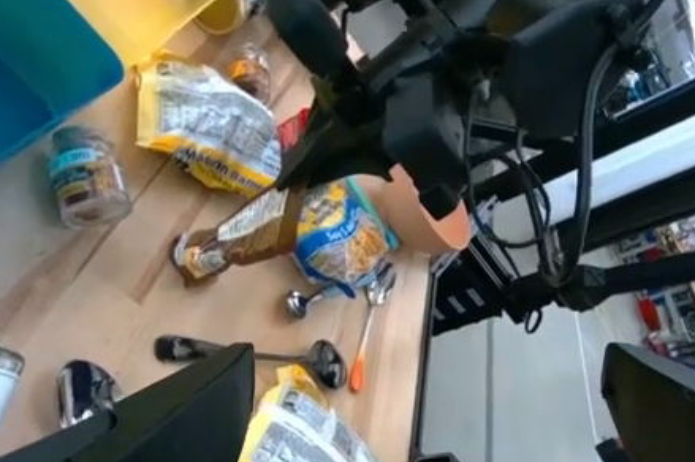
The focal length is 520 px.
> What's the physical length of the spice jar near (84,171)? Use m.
It comes to about 0.062m.
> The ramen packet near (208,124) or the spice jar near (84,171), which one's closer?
The spice jar is in front.
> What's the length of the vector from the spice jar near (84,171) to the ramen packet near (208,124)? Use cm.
Around 11.6cm.
